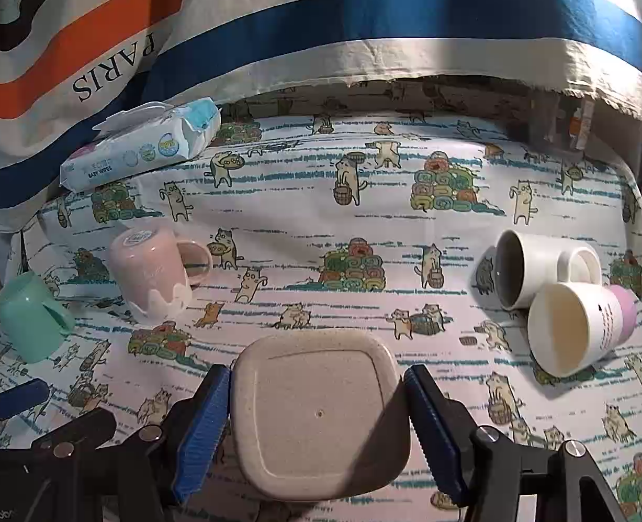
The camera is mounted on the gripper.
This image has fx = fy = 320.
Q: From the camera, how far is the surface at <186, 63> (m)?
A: 0.313 m, roughly.
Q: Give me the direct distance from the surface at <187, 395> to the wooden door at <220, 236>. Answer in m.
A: I can't find the wooden door in this picture.
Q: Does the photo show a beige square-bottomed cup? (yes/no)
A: Yes.
